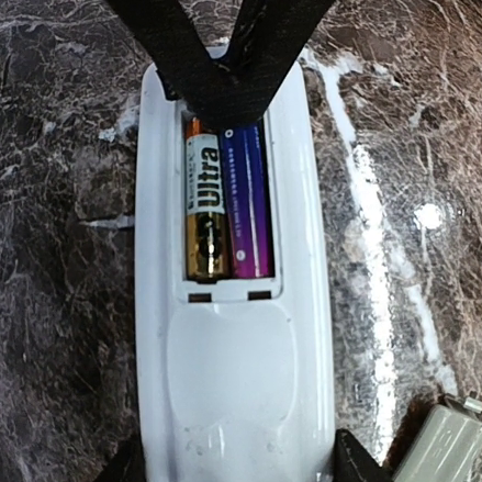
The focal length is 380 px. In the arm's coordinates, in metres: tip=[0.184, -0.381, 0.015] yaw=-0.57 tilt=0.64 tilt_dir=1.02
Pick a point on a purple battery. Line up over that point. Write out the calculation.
Purple battery: at (239, 143)
Where the gripper would land: (241, 451)
Offset right in the picture: about 0.001 m
Offset up in the picture: about 0.080 m
Picture right, in the arm's axes = (cos(yaw), sin(yaw)) = (cos(-0.57), sin(-0.57)) = (0.842, -0.540)
Picture up, in the arm's axes = (-sin(yaw), cos(yaw)) = (0.540, 0.842)
Move = offset right * picture right + offset up * picture up = 0.001 * (0.842, -0.540) + 0.080 * (0.540, 0.842) = (0.044, 0.067) m
New position = tip + move = (0.184, -0.381) + (0.044, 0.067) = (0.228, -0.314) m
Length of the move = sqrt(0.044^2 + 0.067^2) = 0.080 m
Lined up before the move (within 0.02 m)? 0.080 >= 0.02, so no
